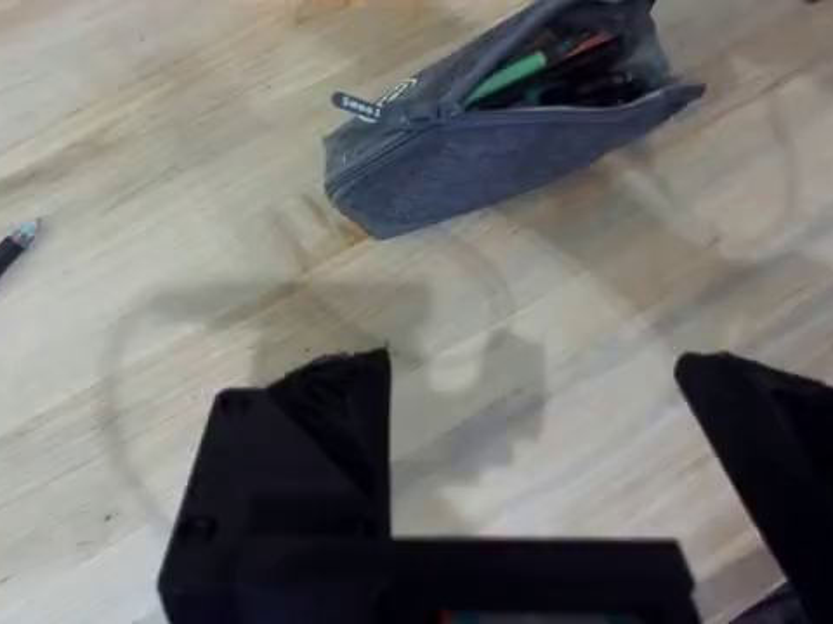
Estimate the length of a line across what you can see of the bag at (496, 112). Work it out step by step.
Physical size ≈ 23.9 cm
Opposite edges: (326, 190), (659, 38)
Size in pixels = √((659 − 326)² + (190 − 38)²) = 366 px
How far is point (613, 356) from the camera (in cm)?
43.8
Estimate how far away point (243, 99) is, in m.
0.406
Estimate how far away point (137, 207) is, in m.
0.394
